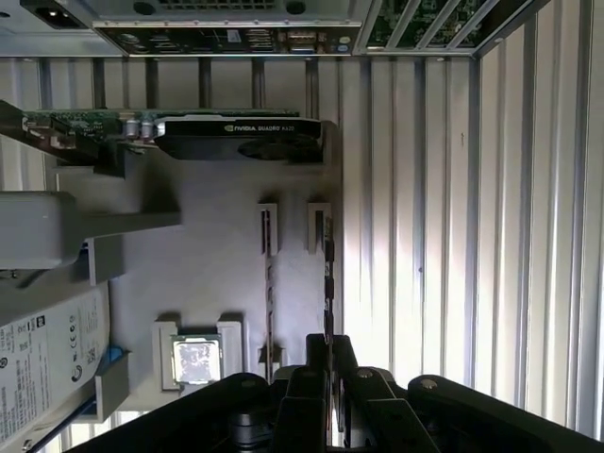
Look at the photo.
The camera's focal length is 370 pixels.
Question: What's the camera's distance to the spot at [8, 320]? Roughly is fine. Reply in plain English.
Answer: I'd say 18cm.

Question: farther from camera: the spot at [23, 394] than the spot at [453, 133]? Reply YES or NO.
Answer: NO

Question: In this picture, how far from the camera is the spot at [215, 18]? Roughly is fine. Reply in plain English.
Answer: 21cm or so.

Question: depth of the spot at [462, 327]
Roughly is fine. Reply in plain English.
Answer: Estimated at 28cm.

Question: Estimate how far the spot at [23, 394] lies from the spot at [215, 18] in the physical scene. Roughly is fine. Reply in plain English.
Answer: approx 23cm

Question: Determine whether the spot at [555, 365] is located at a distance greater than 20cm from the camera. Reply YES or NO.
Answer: YES

